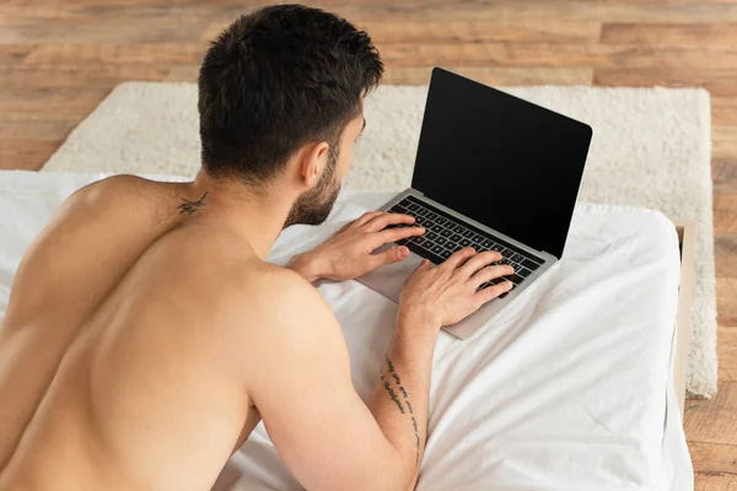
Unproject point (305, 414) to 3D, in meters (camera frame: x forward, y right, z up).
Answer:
(1.19, -0.08, -0.21)

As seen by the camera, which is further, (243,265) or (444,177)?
(444,177)

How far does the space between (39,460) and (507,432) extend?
0.65 metres

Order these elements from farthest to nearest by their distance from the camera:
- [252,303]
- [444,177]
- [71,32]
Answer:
[71,32] → [444,177] → [252,303]

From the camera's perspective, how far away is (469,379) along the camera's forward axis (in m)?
1.48

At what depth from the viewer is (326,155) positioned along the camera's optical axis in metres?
1.33

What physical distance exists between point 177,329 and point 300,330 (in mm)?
146

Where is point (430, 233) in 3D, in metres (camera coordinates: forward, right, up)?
(1.78, 0.12, 0.02)

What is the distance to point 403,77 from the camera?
3.26 metres

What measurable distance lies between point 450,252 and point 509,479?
0.52 metres

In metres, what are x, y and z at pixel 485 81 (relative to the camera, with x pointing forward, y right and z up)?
(3.22, 0.40, 0.56)

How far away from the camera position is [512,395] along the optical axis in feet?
4.72

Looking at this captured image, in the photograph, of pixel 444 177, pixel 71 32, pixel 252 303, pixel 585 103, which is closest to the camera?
pixel 252 303

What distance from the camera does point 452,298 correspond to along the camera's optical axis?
158 cm

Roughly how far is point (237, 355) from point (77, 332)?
208 mm

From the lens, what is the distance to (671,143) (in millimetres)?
2791

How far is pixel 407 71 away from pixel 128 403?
2.37 meters

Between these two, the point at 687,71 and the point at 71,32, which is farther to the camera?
the point at 71,32

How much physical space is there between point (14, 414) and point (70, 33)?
2962 millimetres

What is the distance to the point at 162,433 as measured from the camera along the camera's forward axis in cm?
112

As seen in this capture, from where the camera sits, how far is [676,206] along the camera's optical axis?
2.57m

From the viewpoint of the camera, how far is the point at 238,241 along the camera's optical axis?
1210 mm
